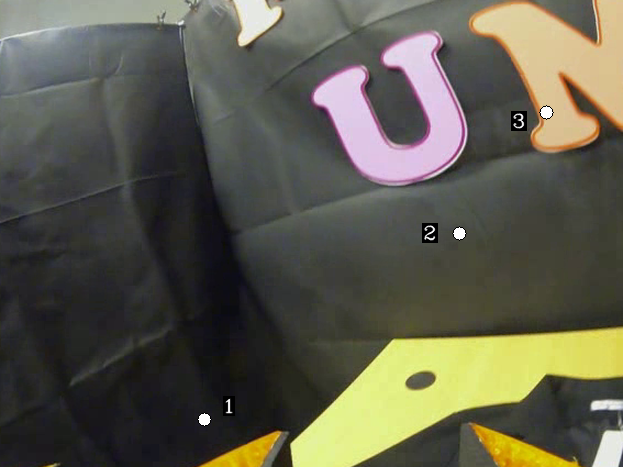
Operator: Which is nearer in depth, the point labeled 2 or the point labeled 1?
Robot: the point labeled 2
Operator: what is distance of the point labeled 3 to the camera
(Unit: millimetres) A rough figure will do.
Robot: about 494 mm
